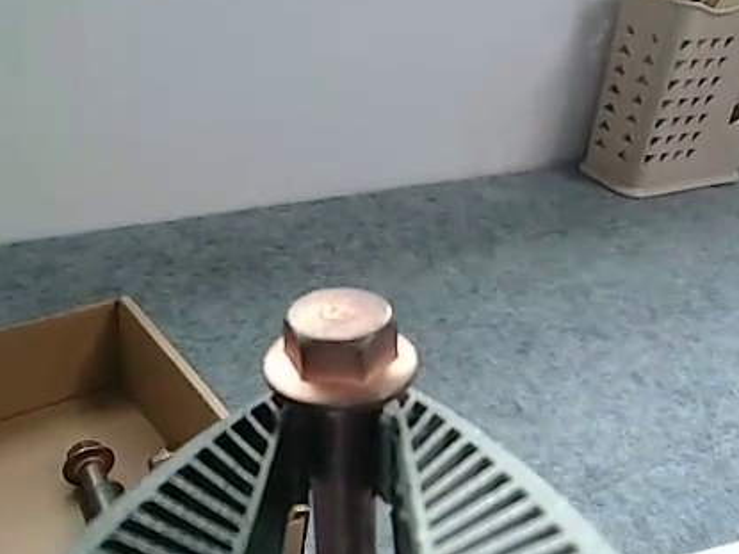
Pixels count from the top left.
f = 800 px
[request] What's the camera's distance to the spot at pixel (462, 521) in centimeters?
[reply] 9.5 centimetres.
[request] Could you check if the spot at pixel (84, 139) is closer to the camera than 80 centimetres?
[reply] Yes.
[request] What's the camera's distance to the spot at pixel (670, 2) in centimeters?
[reply] 58.8 centimetres.
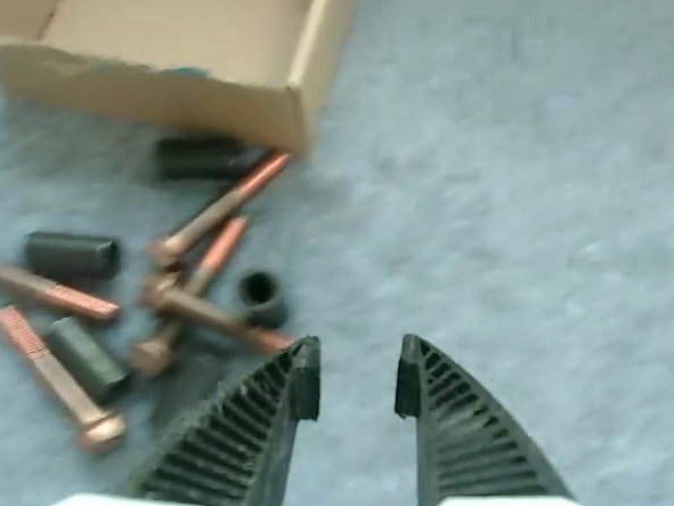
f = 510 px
[request] What's the camera's distance to the spot at pixel (518, 393) in centimeters?
[reply] 20.5 centimetres.
[request] Could you check if the spot at pixel (107, 323) is closer to the camera than 10 centimetres?
[reply] No.
[request] What's the camera's distance to the spot at pixel (387, 32) in centimeters?
[reply] 26.3 centimetres.
